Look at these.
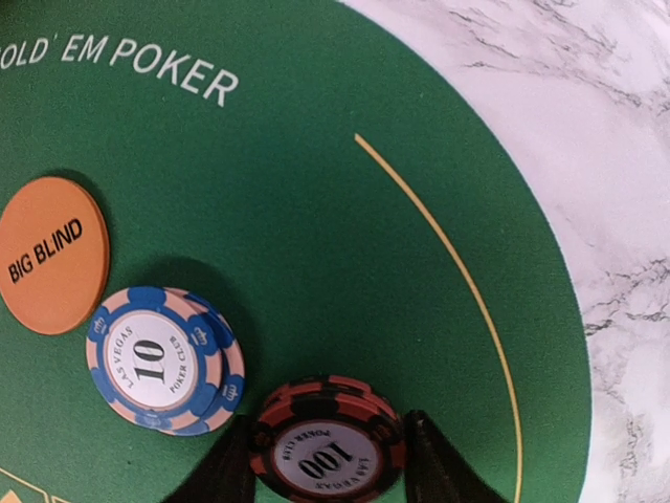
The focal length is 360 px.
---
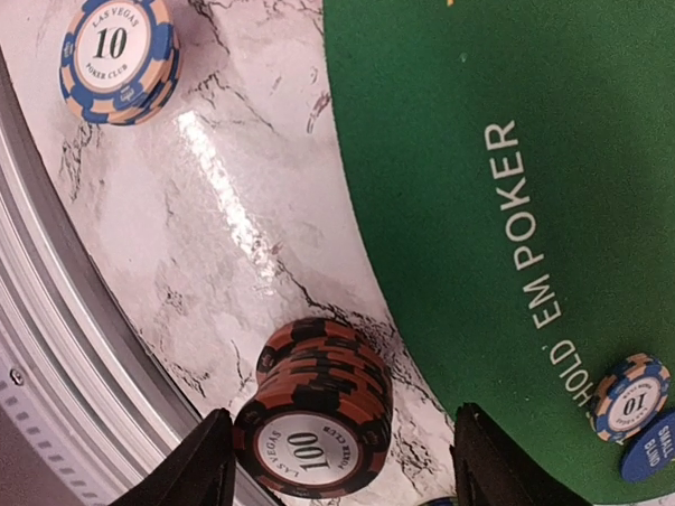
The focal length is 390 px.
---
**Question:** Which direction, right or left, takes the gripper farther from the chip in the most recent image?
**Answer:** left

